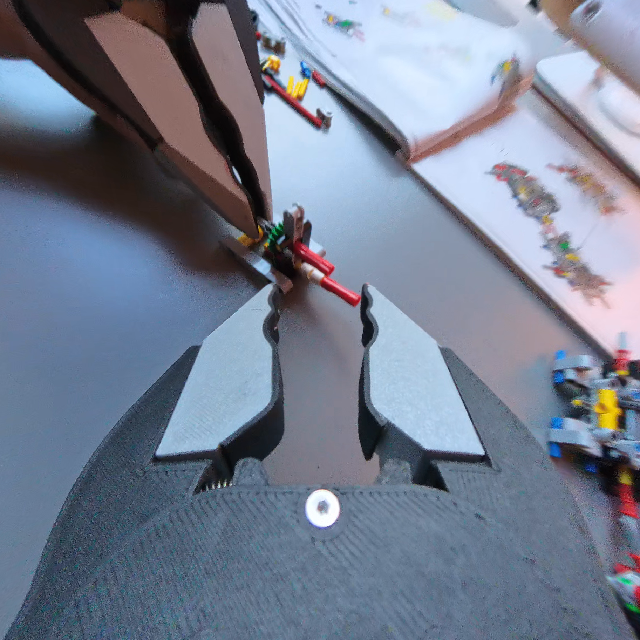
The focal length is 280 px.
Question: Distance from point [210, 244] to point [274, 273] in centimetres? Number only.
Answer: 4.6

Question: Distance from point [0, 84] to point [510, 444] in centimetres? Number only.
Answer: 33.0

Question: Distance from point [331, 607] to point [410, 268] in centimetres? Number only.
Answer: 19.3

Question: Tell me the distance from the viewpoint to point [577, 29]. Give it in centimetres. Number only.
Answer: 26.7

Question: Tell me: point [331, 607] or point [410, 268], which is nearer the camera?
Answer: point [331, 607]

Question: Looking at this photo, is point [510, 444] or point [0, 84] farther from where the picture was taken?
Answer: point [0, 84]

